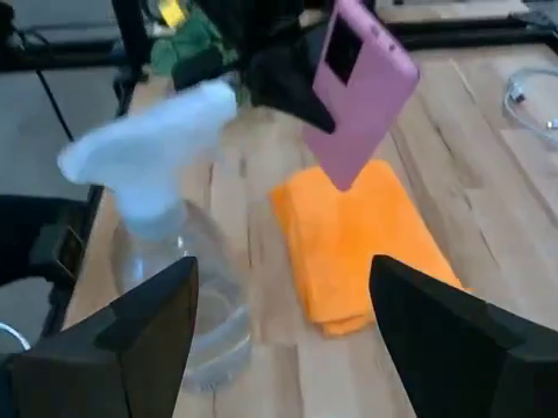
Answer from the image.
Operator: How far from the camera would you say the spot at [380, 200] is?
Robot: It's about 18.0 in away.
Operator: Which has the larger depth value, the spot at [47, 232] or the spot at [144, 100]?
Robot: It would be the spot at [144, 100].
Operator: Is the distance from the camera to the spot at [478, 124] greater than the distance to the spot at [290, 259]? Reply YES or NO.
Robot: YES.
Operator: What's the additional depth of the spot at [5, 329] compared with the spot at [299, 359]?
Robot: 27.3 in, approximately.
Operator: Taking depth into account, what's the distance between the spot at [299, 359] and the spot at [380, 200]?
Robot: I get 8.3 in.
